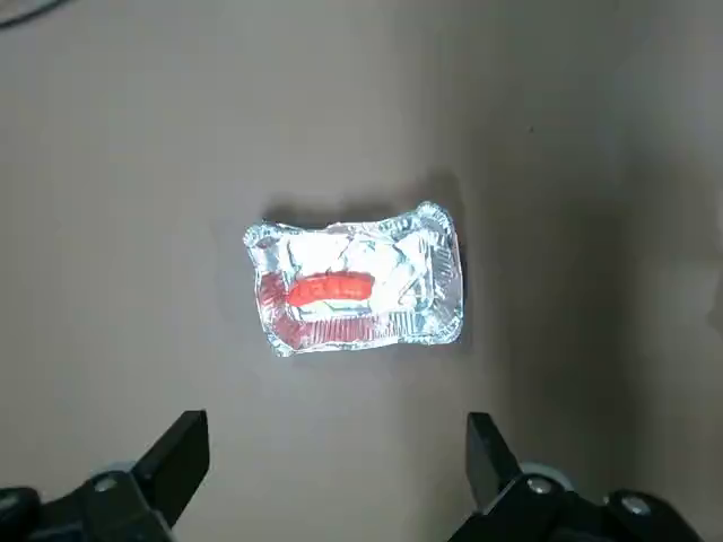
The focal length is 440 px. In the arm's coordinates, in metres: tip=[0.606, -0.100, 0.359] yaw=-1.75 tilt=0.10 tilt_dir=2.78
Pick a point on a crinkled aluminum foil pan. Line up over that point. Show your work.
Crinkled aluminum foil pan: at (440, 250)
Spot straight below the gripper: (367, 251)
Gap right in the picture ≈ 0.080 m
Gap up in the picture ≈ 0.005 m
Picture right, in the arm's axes = (cos(yaw), sin(yaw)) = (cos(-1.75), sin(-1.75)) = (-0.178, -0.984)
Picture up, in the arm's axes = (-sin(yaw), cos(yaw)) = (0.984, -0.178)
Move = gap right * picture right + gap up * picture up = 0.080 * (-0.178, -0.984) + 0.005 * (0.984, -0.178) = (-0.009, -0.080) m
Goal = tip + move = (0.606, -0.100) + (-0.009, -0.080) = (0.597, -0.180) m
Length of the move = sqrt((-0.009)^2 + (-0.080)^2) = 0.081 m
Lined up before moving (within 0.02 m)? 0.081 >= 0.02, so no
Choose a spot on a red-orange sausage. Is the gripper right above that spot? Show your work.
Red-orange sausage: at (330, 289)
Spot straight below the gripper: (367, 251)
Gap right in the picture ≈ -0.043 m
Gap up in the picture ≈ -0.042 m
Picture right, in the arm's axes = (cos(yaw), sin(yaw)) = (cos(-1.75), sin(-1.75)) = (-0.178, -0.984)
Picture up, in the arm's axes = (-sin(yaw), cos(yaw)) = (0.984, -0.178)
Move = gap right * picture right + gap up * picture up = -0.043 * (-0.178, -0.984) + (-0.042) * (0.984, -0.178) = (-0.034, 0.050) m
Goal = tip + move = (0.606, -0.100) + (-0.034, 0.050) = (0.572, -0.050) m
Length of the move = sqrt((-0.034)^2 + 0.050^2) = 0.060 m
Lined up (within 0.02 m)? 0.060 >= 0.02, so no
